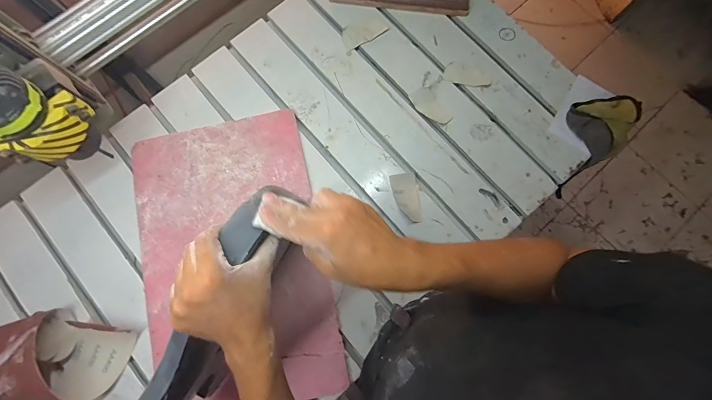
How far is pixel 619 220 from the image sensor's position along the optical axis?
1433mm

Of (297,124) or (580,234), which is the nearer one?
(297,124)

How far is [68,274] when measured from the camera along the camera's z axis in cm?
65.0

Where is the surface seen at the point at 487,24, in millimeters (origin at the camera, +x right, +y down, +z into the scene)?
(286, -381, 745)

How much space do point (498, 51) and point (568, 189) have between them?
0.967m

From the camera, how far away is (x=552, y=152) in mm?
697

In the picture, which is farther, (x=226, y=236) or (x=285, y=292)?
(x=285, y=292)

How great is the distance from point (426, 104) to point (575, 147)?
12.26 inches

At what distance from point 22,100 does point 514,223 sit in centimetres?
76.4

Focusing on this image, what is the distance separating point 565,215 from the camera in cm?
143.9

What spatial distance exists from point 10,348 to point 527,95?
101.6 cm

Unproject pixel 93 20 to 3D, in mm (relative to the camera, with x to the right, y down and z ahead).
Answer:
(-400, -273, 523)

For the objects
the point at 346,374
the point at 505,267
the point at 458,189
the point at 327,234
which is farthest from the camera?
the point at 458,189

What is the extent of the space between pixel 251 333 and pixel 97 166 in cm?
57.7

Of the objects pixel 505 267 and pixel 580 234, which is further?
pixel 580 234

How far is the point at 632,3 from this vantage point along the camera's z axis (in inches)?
60.79

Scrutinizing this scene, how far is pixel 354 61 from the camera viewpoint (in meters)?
0.734

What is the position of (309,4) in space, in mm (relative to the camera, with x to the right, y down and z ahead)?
(-102, -430, 755)

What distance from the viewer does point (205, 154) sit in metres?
0.686

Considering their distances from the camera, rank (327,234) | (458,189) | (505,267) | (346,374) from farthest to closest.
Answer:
(458,189) > (346,374) > (505,267) > (327,234)

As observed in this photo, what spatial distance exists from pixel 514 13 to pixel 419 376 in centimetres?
192.2

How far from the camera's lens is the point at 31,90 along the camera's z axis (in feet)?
1.387

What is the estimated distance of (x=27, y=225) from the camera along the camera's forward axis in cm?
66.8
